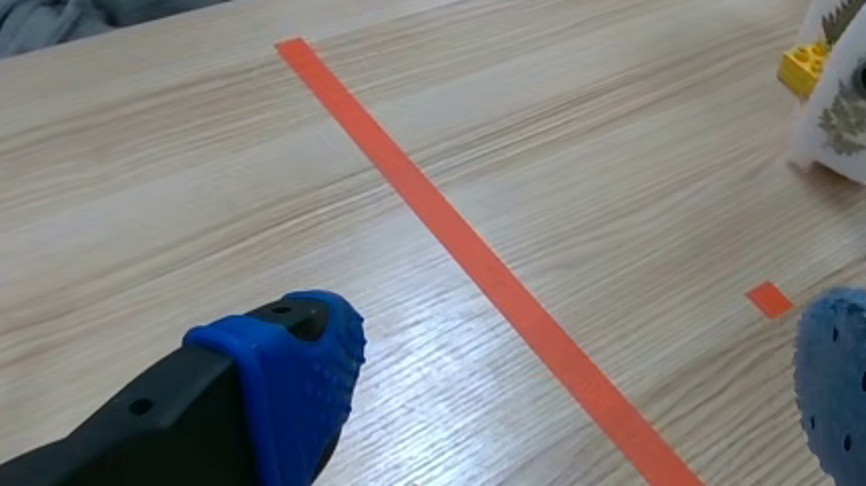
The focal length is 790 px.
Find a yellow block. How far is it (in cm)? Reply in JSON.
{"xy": [802, 65], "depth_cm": 53.2}
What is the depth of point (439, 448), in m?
0.341
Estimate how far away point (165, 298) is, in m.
0.379
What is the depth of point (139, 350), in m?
0.359
